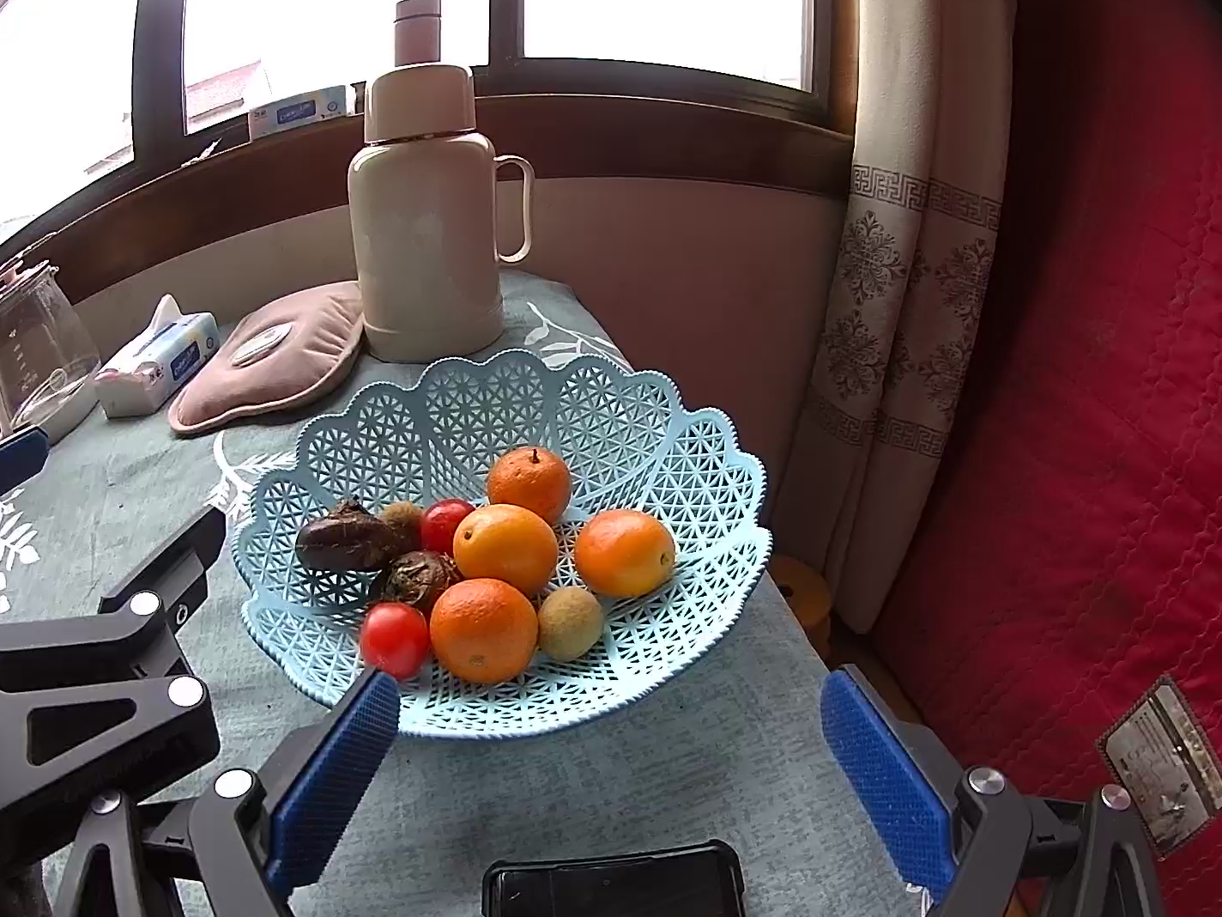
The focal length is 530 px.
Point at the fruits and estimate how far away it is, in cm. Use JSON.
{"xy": [505, 548], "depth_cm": 19.8}
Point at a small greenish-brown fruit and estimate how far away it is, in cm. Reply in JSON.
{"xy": [571, 621], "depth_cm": 19.1}
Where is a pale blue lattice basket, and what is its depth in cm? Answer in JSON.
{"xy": [672, 468], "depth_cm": 25.2}
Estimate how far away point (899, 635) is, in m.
0.952
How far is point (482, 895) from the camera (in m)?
0.131
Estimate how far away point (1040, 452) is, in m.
0.615
